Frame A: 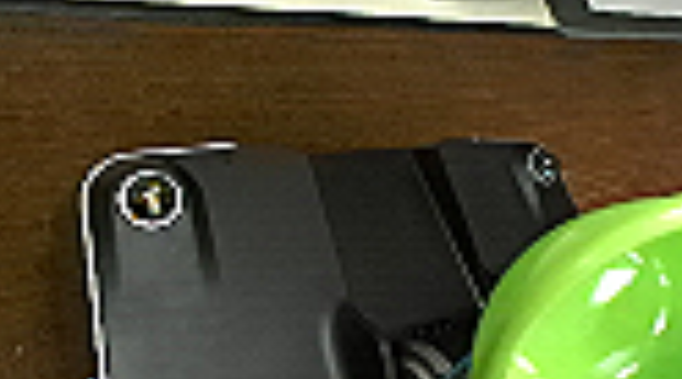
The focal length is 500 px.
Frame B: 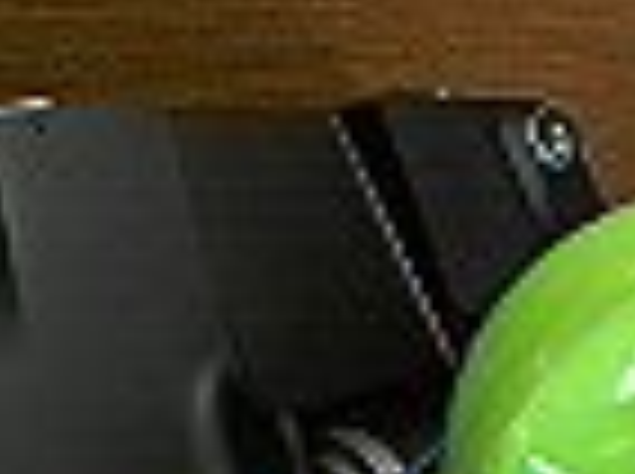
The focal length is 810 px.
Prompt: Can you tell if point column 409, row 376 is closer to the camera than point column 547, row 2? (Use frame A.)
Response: Yes

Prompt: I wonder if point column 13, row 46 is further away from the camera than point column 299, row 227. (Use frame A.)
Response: Yes

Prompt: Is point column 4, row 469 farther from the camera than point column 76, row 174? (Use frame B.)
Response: No

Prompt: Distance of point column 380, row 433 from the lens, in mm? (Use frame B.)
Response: About 474 millimetres

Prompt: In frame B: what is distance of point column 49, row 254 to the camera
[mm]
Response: About 480 millimetres

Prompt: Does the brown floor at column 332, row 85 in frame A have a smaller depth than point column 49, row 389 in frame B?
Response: No

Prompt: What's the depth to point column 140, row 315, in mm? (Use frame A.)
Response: About 439 millimetres

